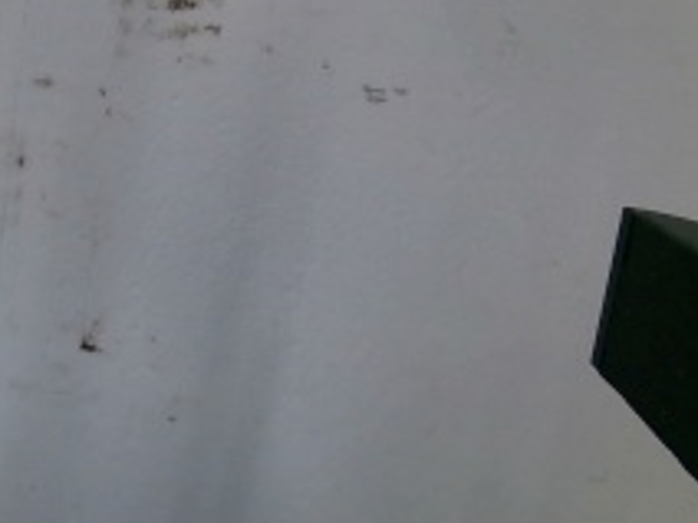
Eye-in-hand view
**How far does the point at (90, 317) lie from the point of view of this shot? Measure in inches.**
10.4 inches.

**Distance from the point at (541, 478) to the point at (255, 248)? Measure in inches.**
5.4 inches.

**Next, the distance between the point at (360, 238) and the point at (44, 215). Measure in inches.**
4.8 inches.

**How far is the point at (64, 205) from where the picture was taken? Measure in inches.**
10.2 inches.

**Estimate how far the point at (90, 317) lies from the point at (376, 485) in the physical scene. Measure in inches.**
4.9 inches.

